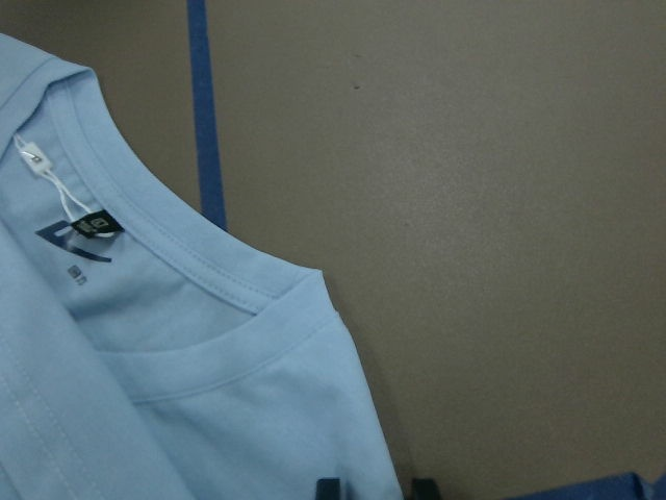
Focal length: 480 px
Euclidean distance the surface at (x=227, y=147) to the surface at (x=334, y=196)	0.06 m
the surface at (x=555, y=219) z-depth	0.20 m
the surface at (x=227, y=147) camera depth	0.22 m
